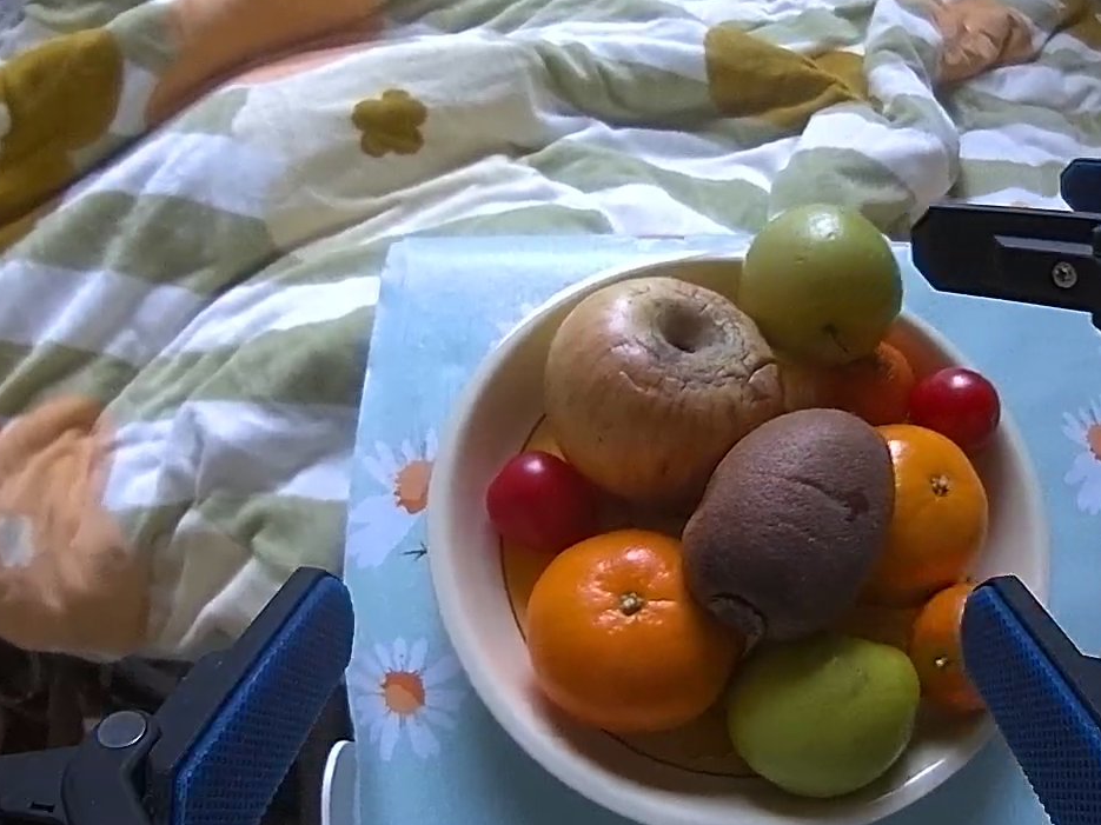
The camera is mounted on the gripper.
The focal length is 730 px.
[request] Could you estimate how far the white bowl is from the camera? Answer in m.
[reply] 0.180
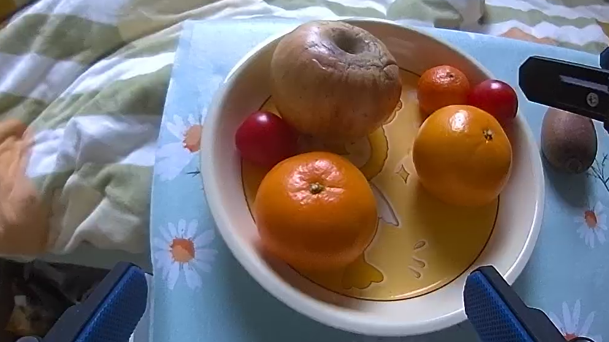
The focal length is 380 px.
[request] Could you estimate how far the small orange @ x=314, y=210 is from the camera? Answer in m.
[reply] 0.159
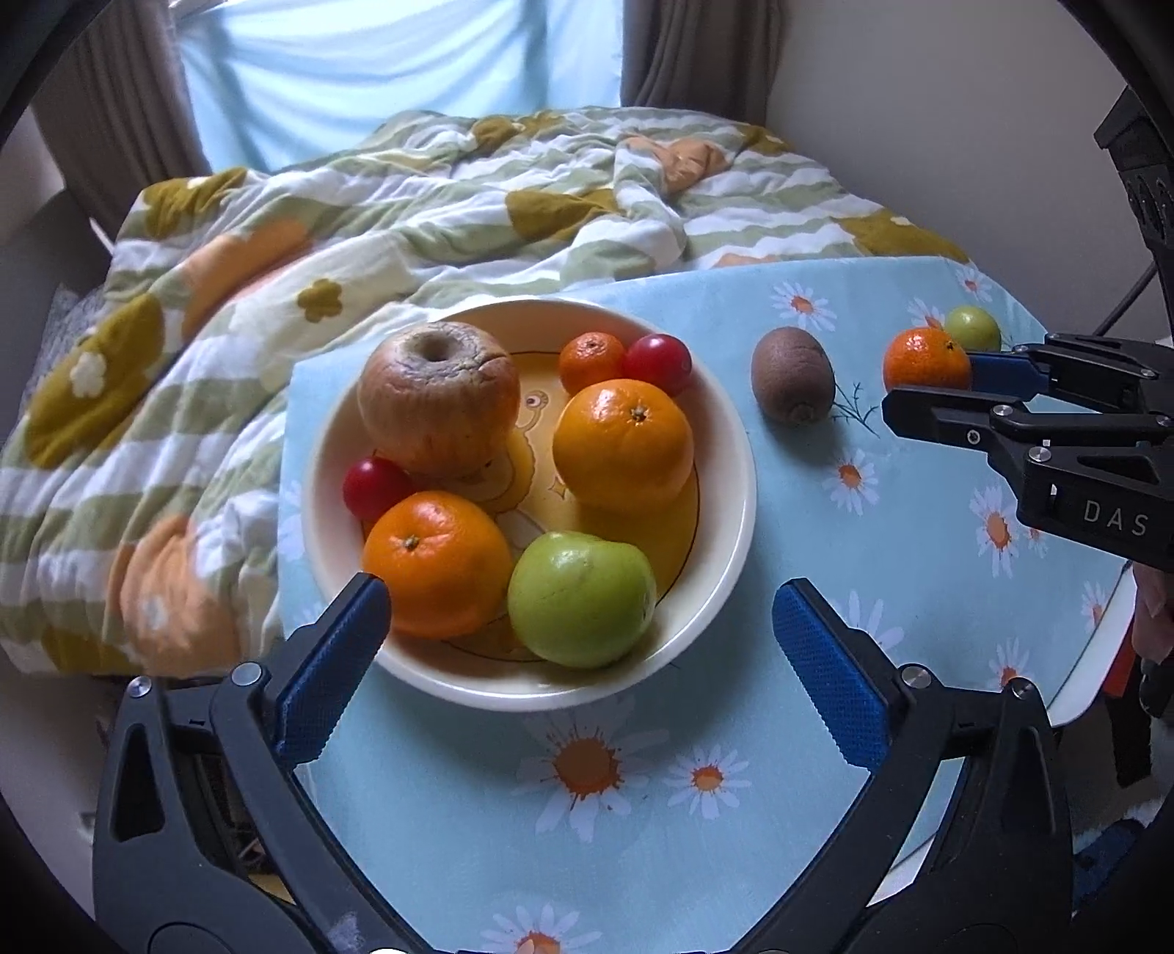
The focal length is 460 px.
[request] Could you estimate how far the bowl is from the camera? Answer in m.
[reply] 0.189
